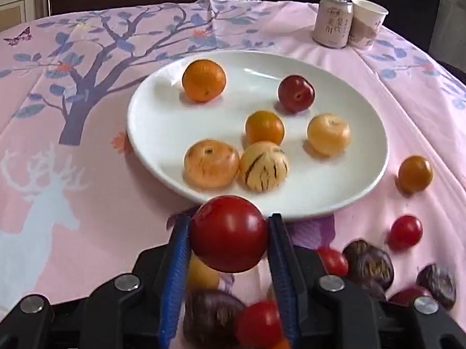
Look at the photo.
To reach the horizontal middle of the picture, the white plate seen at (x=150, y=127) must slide right.
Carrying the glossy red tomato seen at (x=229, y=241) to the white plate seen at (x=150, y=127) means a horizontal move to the left in the frame.
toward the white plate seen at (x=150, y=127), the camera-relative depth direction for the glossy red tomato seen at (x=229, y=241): farther
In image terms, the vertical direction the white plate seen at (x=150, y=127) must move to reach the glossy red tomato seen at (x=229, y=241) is down.
